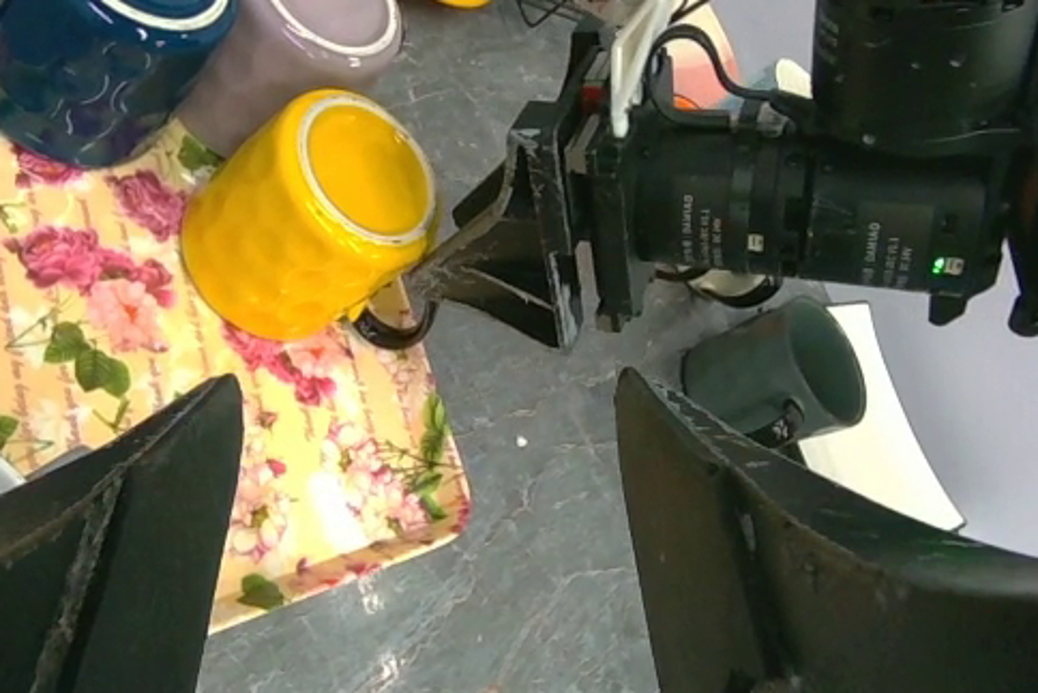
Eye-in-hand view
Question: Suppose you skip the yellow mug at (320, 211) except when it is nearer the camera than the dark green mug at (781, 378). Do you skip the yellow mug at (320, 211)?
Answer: no

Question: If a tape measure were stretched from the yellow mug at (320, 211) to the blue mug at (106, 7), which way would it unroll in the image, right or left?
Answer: left

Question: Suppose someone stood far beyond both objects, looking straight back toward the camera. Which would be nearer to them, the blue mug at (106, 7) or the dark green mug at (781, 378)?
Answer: the dark green mug

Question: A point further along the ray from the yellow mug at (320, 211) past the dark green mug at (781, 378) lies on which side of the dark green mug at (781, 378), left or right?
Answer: right

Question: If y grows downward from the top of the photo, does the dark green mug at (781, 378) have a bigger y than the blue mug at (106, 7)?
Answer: yes

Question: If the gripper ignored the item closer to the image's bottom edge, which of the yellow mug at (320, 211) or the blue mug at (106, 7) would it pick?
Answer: the blue mug

